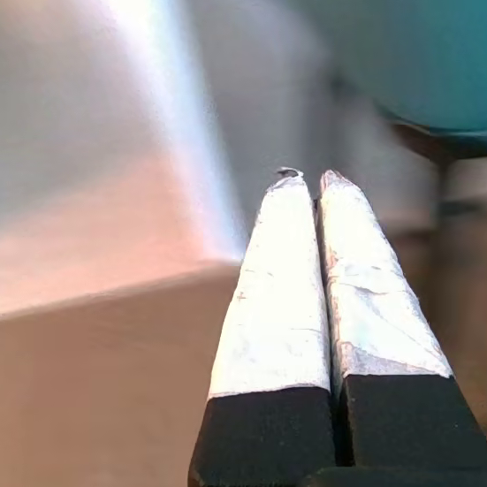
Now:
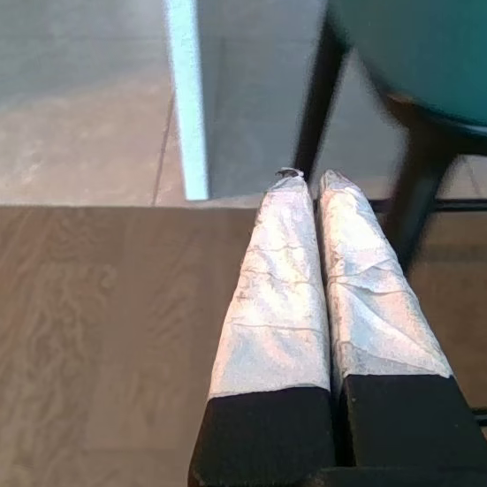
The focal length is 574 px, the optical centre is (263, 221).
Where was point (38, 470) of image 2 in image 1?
out of view
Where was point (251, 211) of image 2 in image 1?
hidden
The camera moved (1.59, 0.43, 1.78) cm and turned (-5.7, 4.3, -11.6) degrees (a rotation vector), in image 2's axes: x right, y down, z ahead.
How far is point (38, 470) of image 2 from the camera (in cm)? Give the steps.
In image 1: out of view, so can't triangulate
Estimated depth ≈ 72.7 cm
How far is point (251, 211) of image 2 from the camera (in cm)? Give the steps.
In image 1: hidden, so can't triangulate
Estimated depth ≈ 104.0 cm
